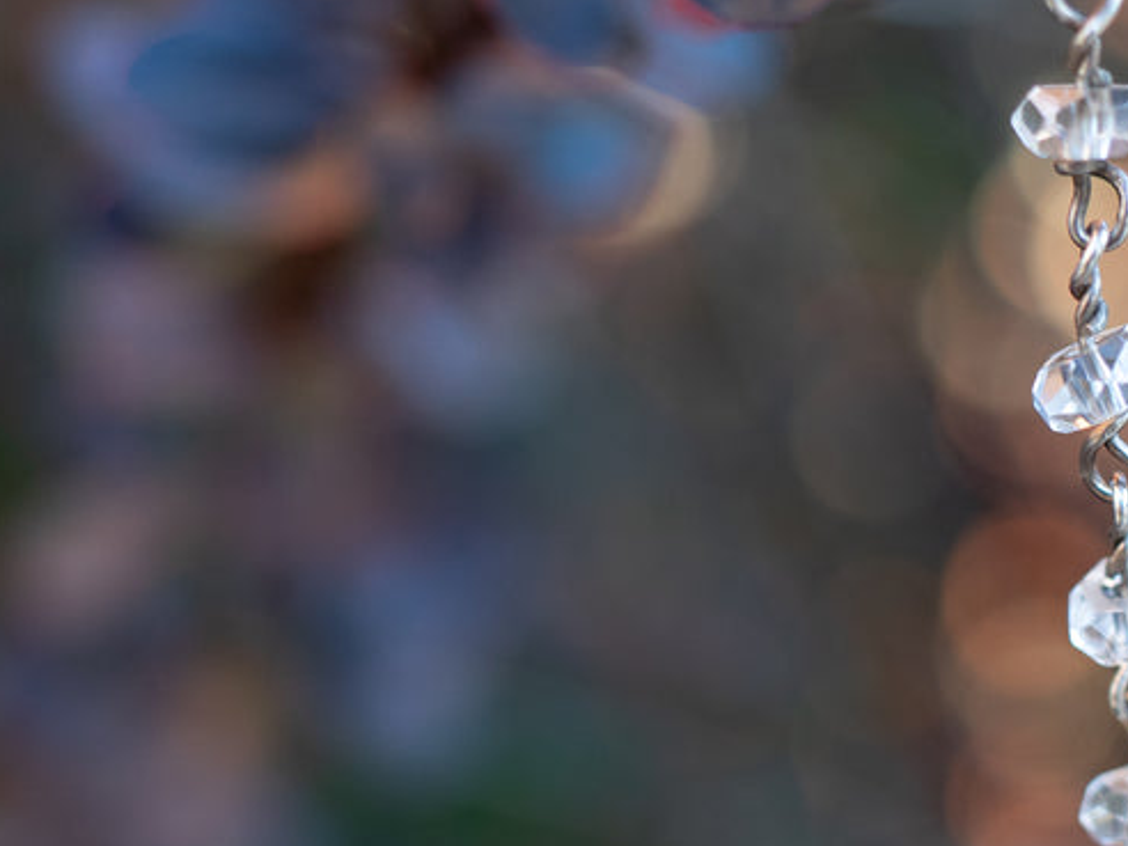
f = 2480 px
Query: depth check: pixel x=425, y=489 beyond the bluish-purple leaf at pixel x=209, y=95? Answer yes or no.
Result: Yes
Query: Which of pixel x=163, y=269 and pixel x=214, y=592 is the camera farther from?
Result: Pixel x=214, y=592
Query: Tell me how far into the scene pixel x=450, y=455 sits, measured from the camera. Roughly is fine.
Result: About 18 cm
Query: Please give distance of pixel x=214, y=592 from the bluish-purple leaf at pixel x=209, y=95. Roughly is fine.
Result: About 6 cm
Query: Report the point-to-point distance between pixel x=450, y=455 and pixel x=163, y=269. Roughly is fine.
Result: About 3 cm
